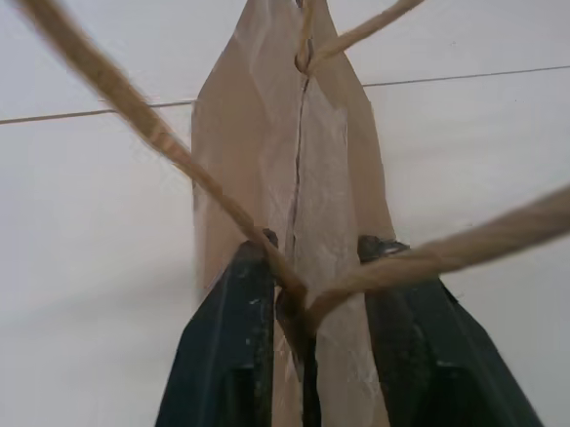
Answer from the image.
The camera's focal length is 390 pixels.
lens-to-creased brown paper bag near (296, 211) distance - 4.1 inches
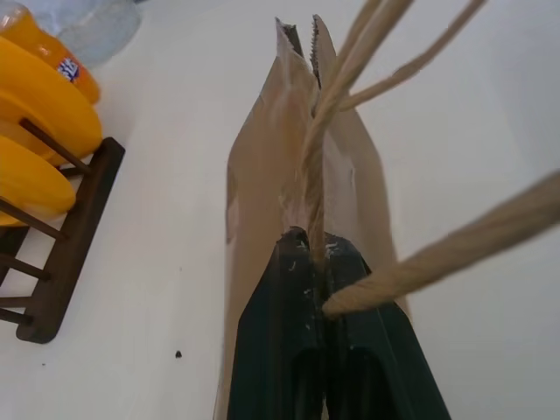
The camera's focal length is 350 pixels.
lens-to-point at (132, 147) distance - 14.7 inches
